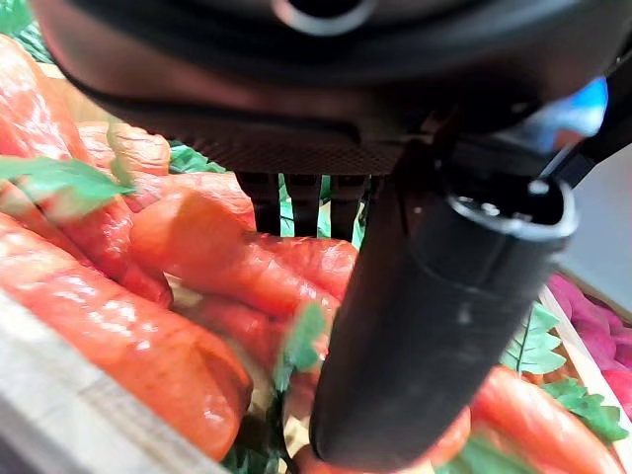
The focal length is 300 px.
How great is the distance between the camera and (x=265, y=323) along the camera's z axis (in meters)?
0.115

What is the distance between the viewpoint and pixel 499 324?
0.056m

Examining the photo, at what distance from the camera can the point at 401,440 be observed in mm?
73

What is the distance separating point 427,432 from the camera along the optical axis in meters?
0.071

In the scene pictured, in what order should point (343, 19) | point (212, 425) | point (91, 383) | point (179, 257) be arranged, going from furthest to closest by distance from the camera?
point (179, 257) → point (212, 425) → point (91, 383) → point (343, 19)

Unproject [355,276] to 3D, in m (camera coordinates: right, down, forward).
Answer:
(0.006, 0.007, 0.070)

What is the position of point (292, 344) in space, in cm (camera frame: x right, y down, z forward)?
(-1.4, 3.6, 11.2)

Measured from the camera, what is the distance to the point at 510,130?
0.171ft

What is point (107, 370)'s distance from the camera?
7.9 centimetres

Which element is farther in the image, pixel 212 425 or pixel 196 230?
pixel 196 230

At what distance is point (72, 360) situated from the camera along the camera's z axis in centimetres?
6.8

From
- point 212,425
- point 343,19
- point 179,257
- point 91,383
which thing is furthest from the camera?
point 179,257

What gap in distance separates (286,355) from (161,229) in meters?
0.066

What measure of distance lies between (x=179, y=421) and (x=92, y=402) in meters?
0.028

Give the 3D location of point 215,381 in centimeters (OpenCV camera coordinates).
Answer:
(-3.7, 4.3, 9.6)

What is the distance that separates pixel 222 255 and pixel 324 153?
65 mm

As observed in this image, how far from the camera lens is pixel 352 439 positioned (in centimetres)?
7.6

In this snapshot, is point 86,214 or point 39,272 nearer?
point 39,272

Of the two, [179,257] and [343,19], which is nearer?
[343,19]

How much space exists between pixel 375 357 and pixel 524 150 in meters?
0.049

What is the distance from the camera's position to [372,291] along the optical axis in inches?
2.49

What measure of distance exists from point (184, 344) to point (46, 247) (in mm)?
49

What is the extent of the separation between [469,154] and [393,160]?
1.8 centimetres
